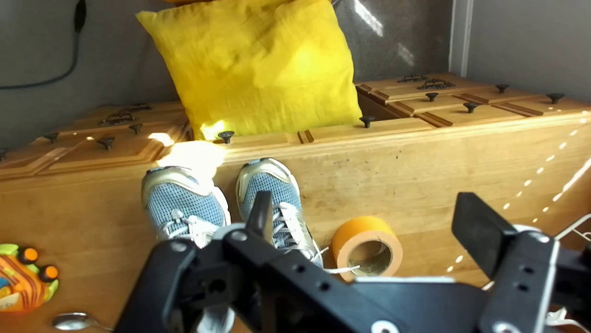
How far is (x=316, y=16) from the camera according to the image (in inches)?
28.11

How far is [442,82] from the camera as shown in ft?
3.423

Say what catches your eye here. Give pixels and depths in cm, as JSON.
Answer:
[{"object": "toy car", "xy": [23, 280], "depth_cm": 54.0}]

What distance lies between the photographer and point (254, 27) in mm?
718

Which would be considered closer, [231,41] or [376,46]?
[231,41]

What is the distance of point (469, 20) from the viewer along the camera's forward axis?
3.817 feet

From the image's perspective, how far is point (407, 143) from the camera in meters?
0.573

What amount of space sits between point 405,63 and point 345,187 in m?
0.862

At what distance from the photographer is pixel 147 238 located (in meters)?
0.577

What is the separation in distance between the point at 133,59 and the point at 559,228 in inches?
50.60

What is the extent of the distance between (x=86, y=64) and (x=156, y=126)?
0.579m

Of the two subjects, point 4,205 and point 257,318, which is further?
point 4,205

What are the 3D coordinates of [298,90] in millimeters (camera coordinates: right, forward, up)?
(2, 733, 167)

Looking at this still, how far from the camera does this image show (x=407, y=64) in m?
1.270

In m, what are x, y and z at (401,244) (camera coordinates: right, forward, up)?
(0.197, 0.649, -0.147)

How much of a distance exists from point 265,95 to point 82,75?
0.818 m

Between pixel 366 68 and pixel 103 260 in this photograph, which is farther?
pixel 366 68

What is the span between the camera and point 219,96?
0.736 m
